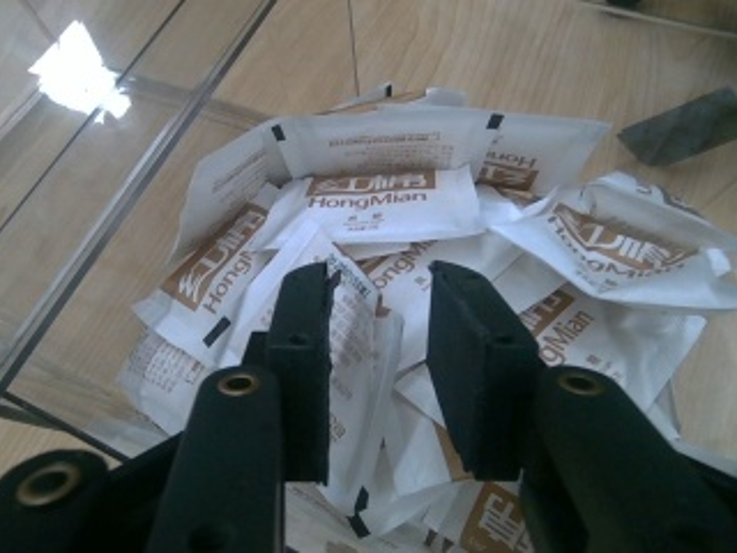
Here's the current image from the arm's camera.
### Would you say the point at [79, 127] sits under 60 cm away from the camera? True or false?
true

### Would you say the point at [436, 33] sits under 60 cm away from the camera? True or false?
true

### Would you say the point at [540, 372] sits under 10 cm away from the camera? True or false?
true

